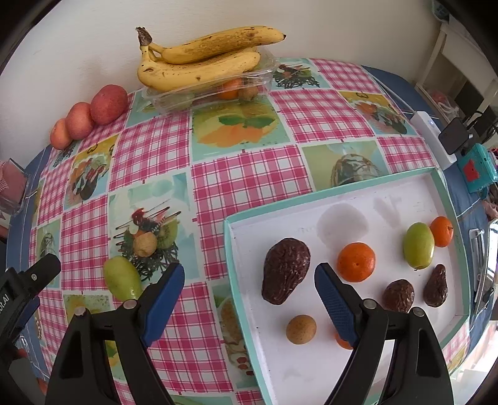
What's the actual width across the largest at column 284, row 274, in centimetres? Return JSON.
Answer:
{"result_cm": 3.5}
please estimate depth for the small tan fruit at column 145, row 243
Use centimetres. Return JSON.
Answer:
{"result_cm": 16.4}
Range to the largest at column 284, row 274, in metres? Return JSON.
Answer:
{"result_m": 0.139}
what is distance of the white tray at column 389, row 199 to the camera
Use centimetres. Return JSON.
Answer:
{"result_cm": 18.3}
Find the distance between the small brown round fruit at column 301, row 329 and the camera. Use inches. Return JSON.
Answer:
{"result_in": 5.1}
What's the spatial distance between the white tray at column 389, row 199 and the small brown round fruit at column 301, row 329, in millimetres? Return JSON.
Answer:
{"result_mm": 176}
